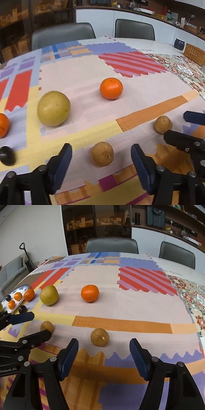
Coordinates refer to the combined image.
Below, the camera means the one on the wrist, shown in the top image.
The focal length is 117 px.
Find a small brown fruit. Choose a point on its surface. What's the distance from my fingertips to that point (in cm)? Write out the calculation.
Where the fingertips would meet: pixel (101, 146), depth ≈ 13.1 cm
Small brown fruit: pixel (102, 153), depth ≈ 11.7 cm
Ahead = object depth − fingertip depth = 11.7 − 13.1 = -1.4 cm
Right of the fingertips ≈ 0.1 cm
Down from the fingertips ≈ 0.5 cm
Total distance = √(ahead² + right² + down²) = √((-1.4)² + 0.1² + 0.5²) = 1.5 cm
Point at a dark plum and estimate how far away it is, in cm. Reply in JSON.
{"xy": [6, 155], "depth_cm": 10.6}
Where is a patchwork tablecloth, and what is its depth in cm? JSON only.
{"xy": [83, 78], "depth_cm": 25.0}
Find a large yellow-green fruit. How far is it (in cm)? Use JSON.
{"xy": [53, 108], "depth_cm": 13.7}
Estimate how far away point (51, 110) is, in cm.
13.6
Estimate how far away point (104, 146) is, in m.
0.12
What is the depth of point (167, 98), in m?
0.22
